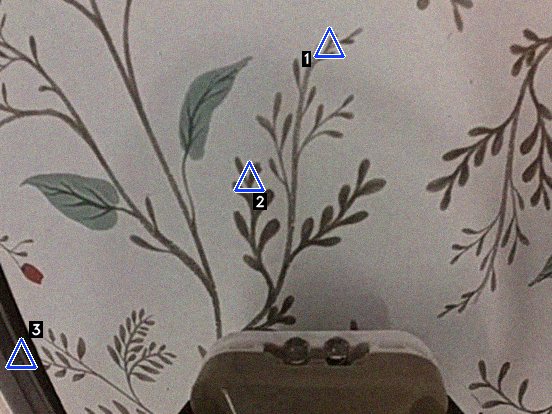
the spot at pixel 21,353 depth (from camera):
14.5 centimetres
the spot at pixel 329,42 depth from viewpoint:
10.0 centimetres
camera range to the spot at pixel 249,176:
11.0 centimetres
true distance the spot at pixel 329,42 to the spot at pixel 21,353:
15.3 centimetres
